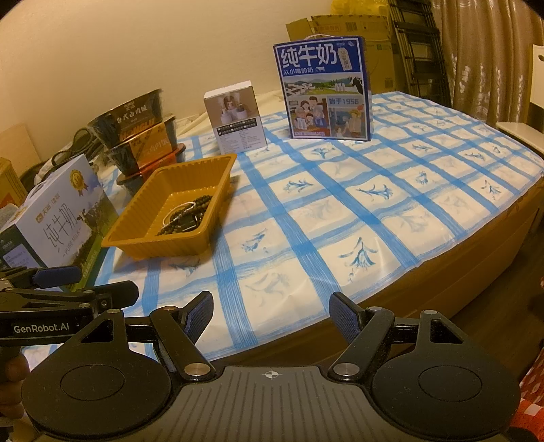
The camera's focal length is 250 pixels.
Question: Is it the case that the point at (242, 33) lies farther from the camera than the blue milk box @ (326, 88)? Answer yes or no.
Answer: yes

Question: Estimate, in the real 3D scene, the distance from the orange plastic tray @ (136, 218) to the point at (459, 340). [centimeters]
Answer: ~52.8 cm

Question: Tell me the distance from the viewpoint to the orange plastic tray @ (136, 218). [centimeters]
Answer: ~46.4 cm

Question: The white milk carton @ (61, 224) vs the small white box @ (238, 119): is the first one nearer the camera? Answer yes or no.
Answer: yes

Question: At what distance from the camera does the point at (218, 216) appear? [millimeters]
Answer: ~459 mm

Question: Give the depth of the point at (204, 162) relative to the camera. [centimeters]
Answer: ~53.8 cm

